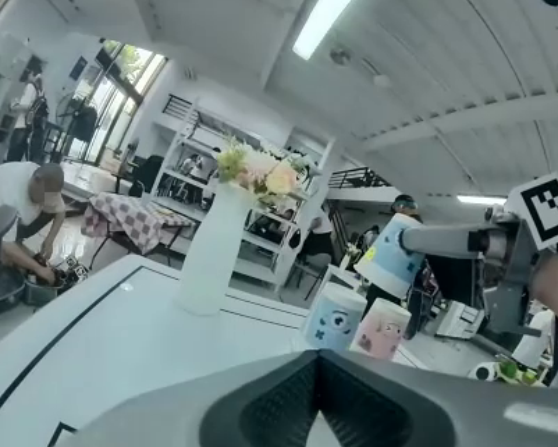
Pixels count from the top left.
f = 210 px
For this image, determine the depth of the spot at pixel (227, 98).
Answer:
707.3 cm
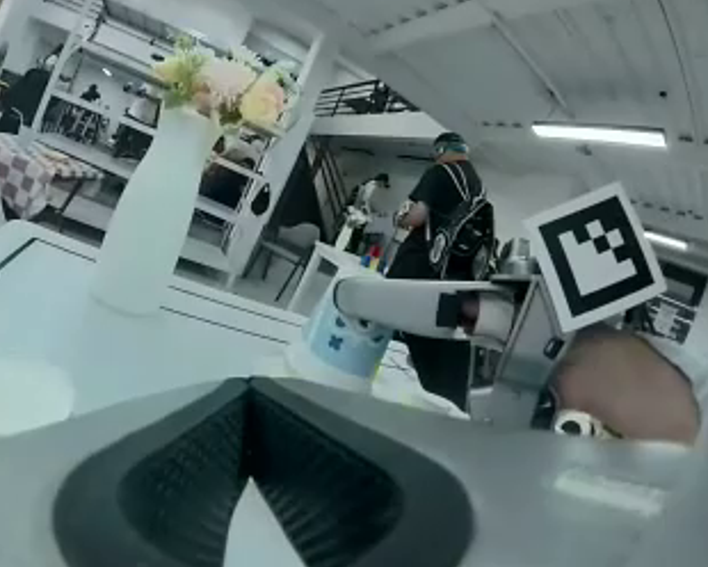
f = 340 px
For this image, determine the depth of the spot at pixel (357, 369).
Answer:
25.4 cm
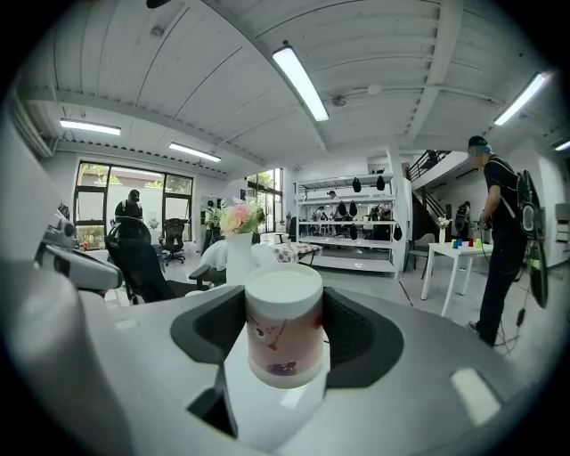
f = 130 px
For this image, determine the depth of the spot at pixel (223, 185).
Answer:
487.8 cm
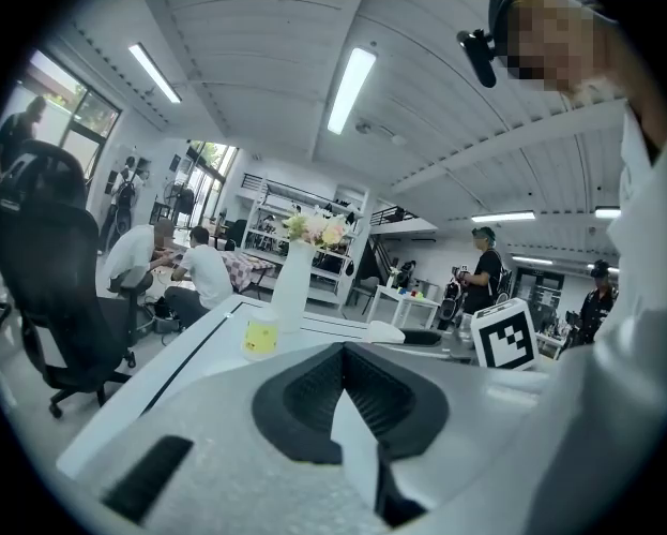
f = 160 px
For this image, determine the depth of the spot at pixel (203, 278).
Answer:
111.6 cm
